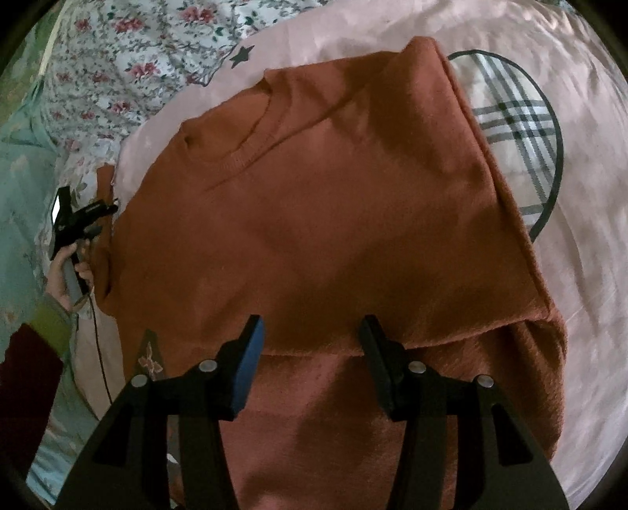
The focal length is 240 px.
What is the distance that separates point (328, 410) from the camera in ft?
0.417

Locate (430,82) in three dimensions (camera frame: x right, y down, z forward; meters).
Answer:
(0.080, -0.118, 0.115)

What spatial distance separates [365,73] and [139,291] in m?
0.347

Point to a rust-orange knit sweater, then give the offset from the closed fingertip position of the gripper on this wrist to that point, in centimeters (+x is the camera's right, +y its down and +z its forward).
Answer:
(326, 219), offset (0.9, -6.2, 2.7)

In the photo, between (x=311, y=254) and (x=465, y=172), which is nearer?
(x=465, y=172)

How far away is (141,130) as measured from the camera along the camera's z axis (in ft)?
1.184

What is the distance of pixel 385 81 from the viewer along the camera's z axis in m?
0.137

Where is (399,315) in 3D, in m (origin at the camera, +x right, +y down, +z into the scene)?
(0.045, 0.029, 0.115)

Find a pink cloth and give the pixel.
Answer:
[581,204]

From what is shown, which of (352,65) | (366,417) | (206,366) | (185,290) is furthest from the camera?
(185,290)

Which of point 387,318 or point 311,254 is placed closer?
point 387,318

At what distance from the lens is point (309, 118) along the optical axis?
179mm

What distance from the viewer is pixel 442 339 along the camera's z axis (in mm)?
97

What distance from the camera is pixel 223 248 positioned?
194 millimetres

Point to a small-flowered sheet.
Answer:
(129, 67)

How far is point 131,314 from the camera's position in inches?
10.37

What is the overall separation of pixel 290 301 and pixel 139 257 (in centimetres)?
24.6

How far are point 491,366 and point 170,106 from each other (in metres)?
0.518

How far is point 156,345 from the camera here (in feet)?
0.734

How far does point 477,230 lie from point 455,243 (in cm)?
1.5
